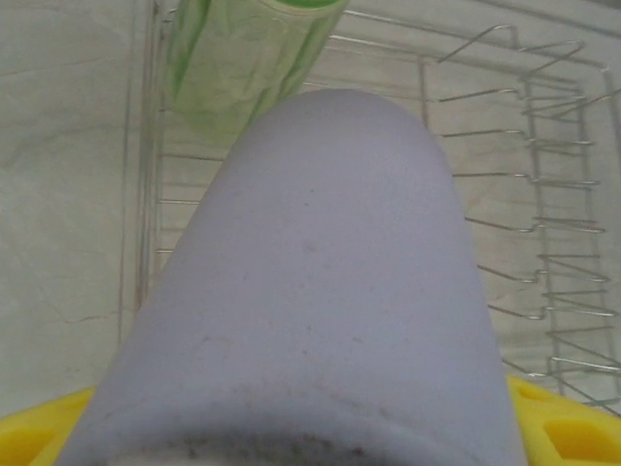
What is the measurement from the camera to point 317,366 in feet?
0.180

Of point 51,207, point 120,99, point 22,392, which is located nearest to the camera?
point 22,392

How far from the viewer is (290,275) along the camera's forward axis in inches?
2.67

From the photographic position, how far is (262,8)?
0.174m

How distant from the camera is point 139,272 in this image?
280 millimetres

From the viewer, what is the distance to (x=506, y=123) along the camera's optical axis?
41.4 cm

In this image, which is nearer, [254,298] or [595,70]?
[254,298]

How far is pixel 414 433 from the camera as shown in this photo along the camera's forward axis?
2.01 inches

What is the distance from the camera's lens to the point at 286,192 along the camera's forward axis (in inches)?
3.39

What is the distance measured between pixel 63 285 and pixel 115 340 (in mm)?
45

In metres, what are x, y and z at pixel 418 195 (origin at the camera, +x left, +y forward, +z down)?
(-0.022, 0.093, -0.008)

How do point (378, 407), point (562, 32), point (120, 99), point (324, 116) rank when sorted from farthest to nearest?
1. point (562, 32)
2. point (120, 99)
3. point (324, 116)
4. point (378, 407)

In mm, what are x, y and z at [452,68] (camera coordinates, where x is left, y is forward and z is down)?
(-125, 401, -145)

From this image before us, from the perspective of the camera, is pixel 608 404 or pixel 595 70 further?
pixel 595 70

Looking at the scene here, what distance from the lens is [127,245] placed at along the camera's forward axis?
280mm

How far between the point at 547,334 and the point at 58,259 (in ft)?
1.253

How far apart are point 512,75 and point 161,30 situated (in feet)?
1.031

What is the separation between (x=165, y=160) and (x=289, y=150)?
0.722 ft

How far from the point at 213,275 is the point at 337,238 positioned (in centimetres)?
2.1

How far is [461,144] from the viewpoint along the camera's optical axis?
1.282 ft

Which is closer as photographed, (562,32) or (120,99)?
(120,99)

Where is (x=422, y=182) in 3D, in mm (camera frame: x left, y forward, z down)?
(-24, 99, -11)
